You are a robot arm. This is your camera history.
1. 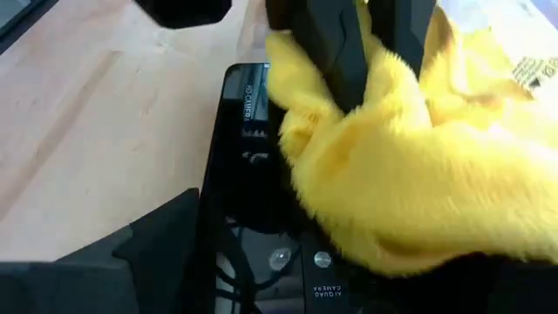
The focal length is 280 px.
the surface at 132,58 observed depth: 18.6 cm.
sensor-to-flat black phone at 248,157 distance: 12.0 cm.
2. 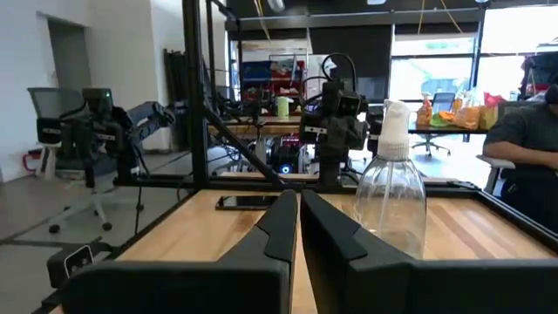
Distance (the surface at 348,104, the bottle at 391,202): 32.4 cm.
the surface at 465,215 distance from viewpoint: 59.7 cm.
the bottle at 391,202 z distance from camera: 29.5 cm.
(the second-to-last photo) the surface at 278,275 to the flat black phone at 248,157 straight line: 4.8 cm.
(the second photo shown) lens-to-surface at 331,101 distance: 60.6 cm.
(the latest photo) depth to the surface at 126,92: 398.9 cm.
